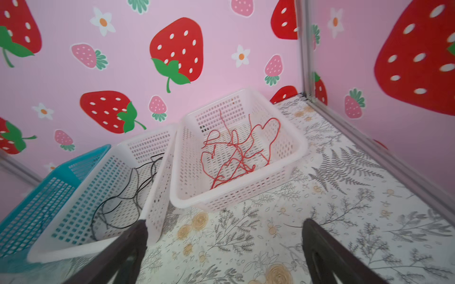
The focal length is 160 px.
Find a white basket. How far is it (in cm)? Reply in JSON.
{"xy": [190, 181], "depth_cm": 36.3}
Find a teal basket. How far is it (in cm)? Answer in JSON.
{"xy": [41, 199], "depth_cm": 54.1}
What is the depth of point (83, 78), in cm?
52.8
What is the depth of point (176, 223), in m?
0.368
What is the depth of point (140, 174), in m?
0.553
